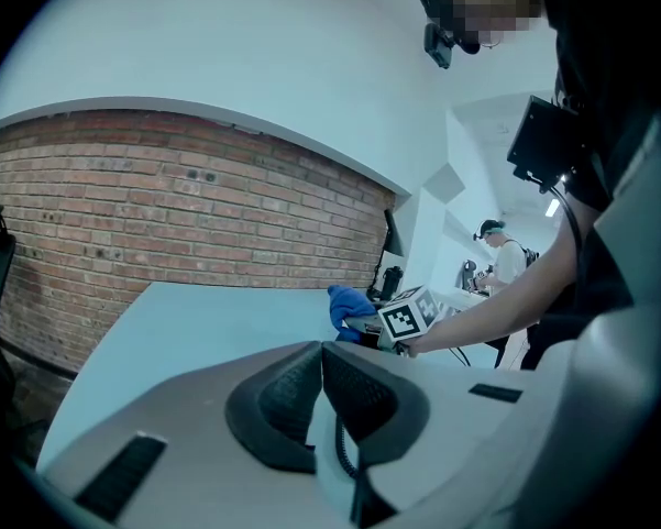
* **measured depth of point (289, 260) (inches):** 30.3
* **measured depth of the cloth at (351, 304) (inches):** 14.1
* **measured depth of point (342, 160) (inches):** 27.1
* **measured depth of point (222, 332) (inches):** 14.9
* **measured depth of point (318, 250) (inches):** 33.0
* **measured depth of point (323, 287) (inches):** 36.2
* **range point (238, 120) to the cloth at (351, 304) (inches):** 28.2
